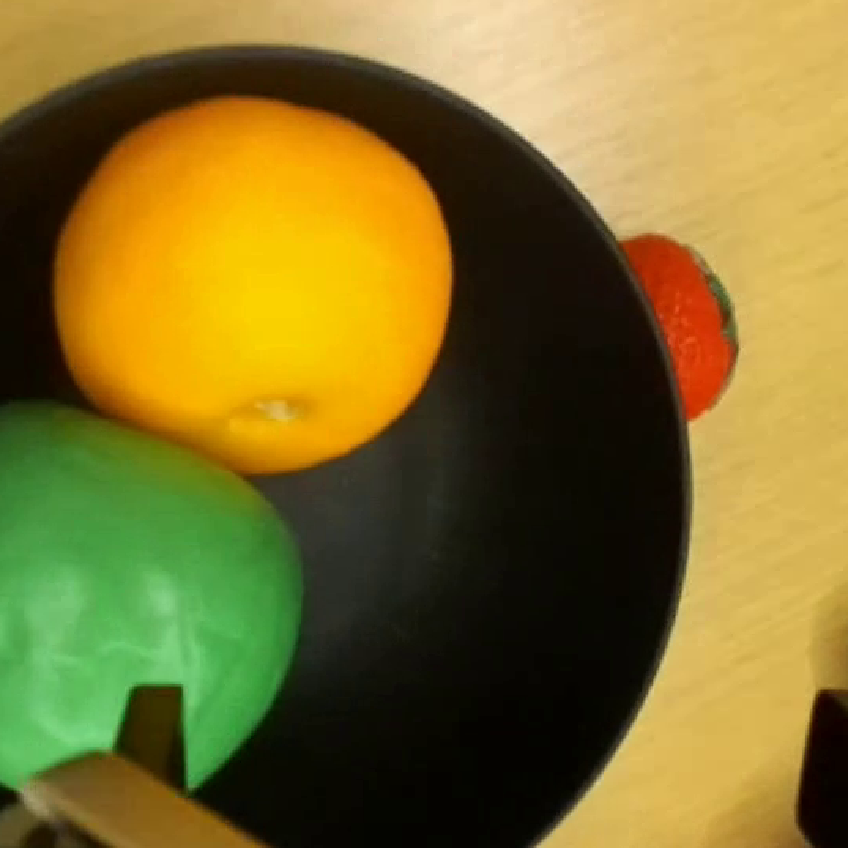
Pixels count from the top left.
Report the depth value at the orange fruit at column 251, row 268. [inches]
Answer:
about 7.6 in
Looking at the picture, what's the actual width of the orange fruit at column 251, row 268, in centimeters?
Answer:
about 7.1 cm
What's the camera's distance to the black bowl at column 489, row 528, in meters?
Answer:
about 0.285 m
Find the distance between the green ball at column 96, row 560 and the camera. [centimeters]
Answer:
about 20.2 cm
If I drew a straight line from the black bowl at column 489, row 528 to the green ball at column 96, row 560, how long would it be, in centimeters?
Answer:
about 11.8 cm
